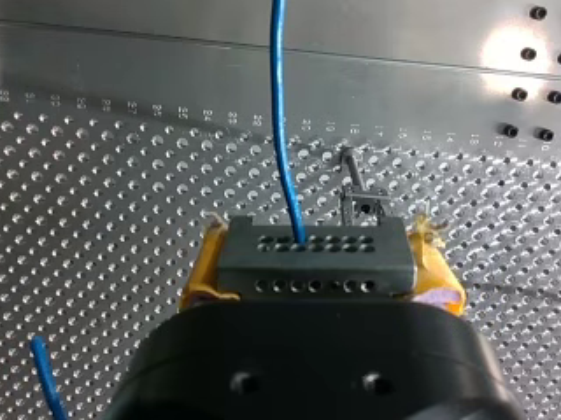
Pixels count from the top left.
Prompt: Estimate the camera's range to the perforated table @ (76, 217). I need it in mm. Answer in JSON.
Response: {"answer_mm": 469}

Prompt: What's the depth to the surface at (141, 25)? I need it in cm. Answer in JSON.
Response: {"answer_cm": 40.7}

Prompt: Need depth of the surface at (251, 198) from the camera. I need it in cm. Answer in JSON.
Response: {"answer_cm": 45.7}

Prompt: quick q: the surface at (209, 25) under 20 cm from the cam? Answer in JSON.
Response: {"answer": false}

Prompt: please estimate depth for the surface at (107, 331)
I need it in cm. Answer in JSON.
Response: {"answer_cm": 51.5}

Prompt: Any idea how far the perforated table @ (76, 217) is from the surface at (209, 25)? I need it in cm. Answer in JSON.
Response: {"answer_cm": 20.2}

